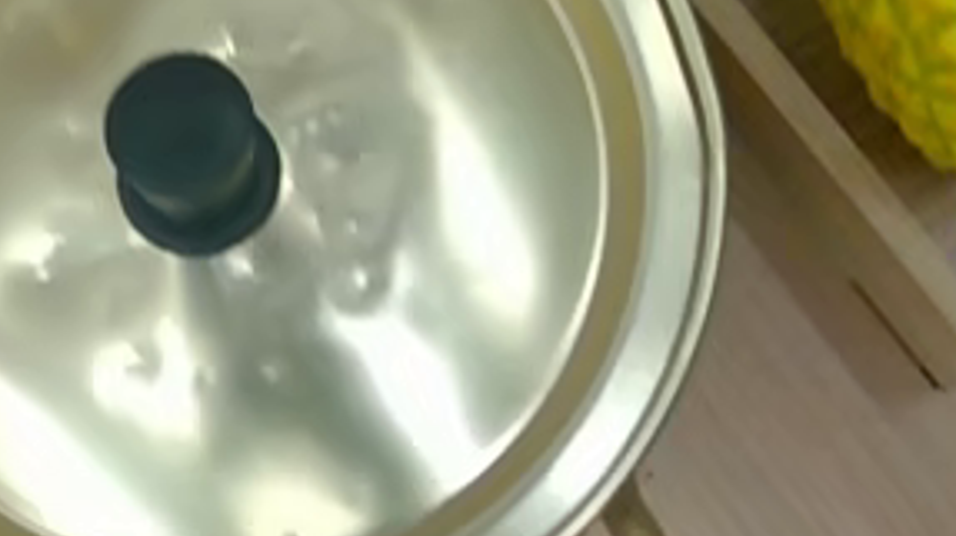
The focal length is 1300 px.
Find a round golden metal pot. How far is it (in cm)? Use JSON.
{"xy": [661, 84], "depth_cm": 21.5}
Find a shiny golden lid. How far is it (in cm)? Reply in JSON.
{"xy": [308, 317], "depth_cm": 21.5}
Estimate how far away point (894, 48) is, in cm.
23.9
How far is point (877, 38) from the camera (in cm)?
24.2
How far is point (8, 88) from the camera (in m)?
0.228
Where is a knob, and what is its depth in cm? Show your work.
Position in the image: (191, 151)
Endpoints: (138, 66), (237, 243)
Apparent size = √((237 − 138)² + (243 − 66)²) = 203 px
Physical size ≈ 3.3 cm
Depth = focal length × physical size / apparent size = 1300 × 3.3 / 203 = 21.1 cm
